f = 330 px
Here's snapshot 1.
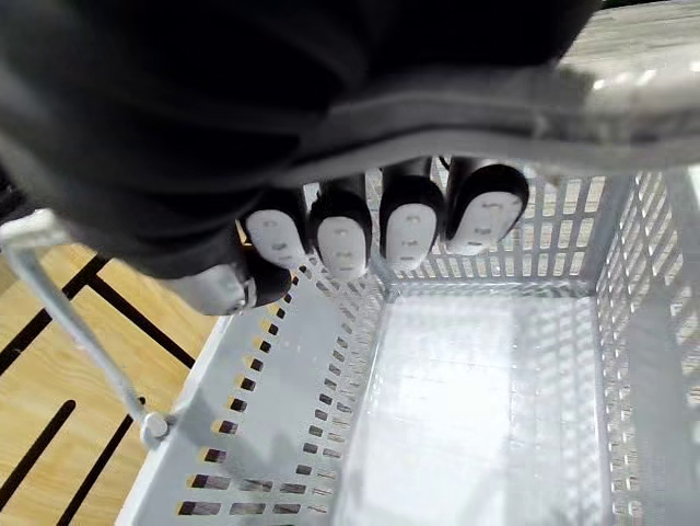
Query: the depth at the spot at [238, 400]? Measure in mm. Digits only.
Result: 211
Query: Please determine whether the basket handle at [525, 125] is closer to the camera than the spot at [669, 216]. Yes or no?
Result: yes
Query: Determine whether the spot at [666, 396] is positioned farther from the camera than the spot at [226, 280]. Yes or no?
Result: yes
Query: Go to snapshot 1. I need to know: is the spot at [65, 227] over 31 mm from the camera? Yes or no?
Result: yes
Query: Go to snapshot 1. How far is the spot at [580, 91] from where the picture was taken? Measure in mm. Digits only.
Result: 52
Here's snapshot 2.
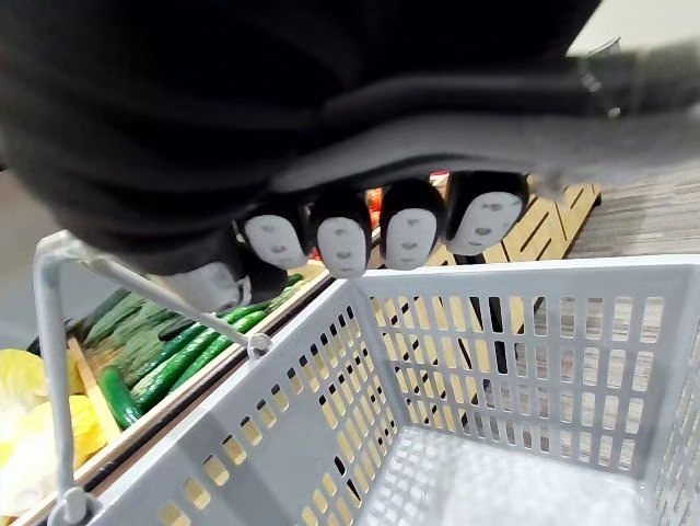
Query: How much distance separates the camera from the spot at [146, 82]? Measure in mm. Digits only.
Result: 45
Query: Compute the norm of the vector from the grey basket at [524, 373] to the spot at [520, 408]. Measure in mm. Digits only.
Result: 31
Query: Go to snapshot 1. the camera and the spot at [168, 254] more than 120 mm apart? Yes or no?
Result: no
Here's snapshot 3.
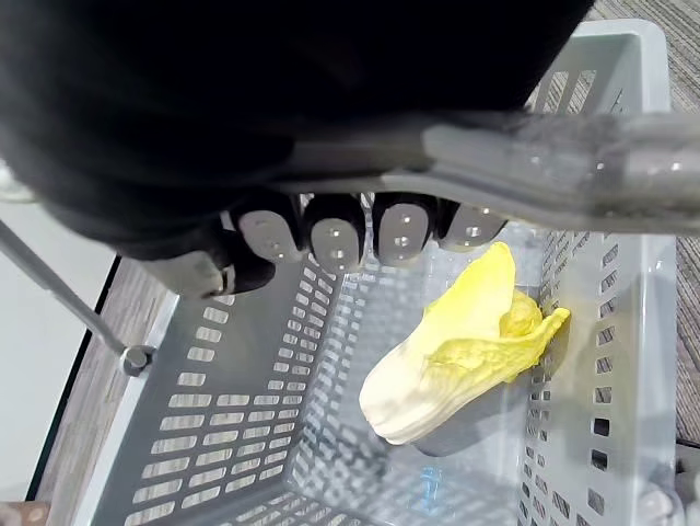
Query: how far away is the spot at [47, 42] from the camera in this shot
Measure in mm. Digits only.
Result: 39
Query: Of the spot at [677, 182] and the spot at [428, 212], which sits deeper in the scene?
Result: spot at [428, 212]
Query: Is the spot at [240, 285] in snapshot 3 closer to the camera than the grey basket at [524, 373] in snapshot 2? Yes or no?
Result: yes
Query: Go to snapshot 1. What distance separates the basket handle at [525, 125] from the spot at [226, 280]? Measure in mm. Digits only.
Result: 74
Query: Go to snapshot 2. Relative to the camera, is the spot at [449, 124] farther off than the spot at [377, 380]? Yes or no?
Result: no
